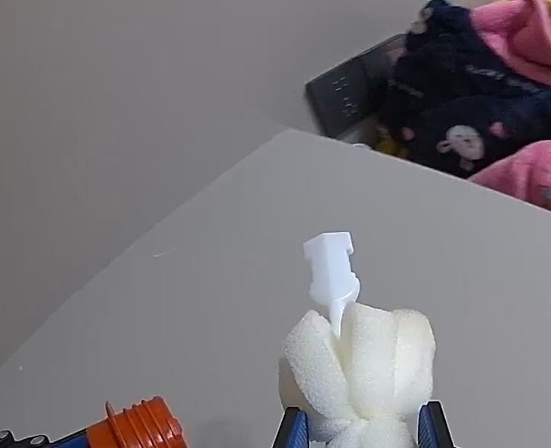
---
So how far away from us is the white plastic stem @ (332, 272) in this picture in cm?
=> 15.6
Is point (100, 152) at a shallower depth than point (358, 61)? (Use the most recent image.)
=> yes
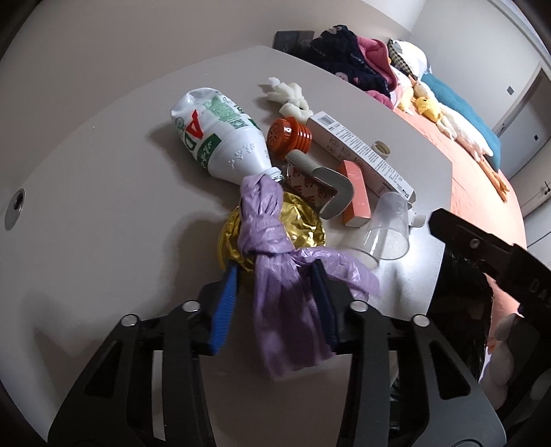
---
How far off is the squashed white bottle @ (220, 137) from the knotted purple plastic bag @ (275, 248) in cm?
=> 10.8
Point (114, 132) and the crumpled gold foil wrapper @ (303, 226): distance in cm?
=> 25.5
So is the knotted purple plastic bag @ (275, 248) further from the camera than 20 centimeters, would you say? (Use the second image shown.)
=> no
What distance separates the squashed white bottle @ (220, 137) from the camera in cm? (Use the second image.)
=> 16.1
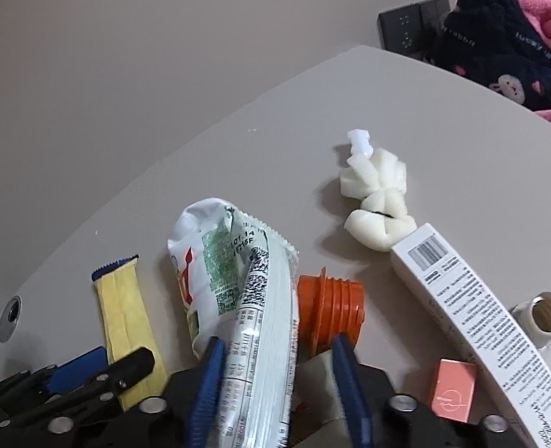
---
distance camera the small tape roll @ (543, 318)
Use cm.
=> 11.2
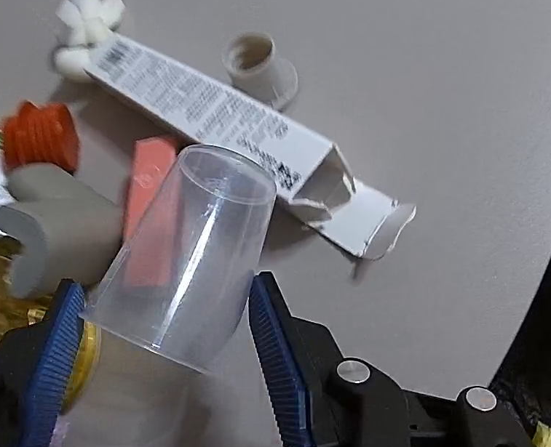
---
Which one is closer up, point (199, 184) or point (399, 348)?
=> point (199, 184)
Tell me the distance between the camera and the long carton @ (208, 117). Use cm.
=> 17.1
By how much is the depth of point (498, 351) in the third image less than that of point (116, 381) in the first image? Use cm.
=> 23.9
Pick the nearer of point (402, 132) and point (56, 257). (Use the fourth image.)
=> point (56, 257)
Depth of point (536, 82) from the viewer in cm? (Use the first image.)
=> 41.5
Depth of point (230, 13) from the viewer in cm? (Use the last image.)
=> 23.0
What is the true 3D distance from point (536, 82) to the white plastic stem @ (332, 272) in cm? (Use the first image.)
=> 39.3
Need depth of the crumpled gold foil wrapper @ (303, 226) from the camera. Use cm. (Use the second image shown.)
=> 13.8
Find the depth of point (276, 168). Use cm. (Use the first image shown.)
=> 49.5
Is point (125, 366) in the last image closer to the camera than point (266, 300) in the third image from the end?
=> no
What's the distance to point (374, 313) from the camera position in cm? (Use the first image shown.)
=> 12.2
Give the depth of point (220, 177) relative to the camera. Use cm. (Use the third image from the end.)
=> 17.5
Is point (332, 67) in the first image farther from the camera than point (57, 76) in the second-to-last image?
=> yes
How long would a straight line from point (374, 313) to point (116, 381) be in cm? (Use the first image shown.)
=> 29.1
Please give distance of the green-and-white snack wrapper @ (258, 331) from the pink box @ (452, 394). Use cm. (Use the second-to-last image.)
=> 9.2
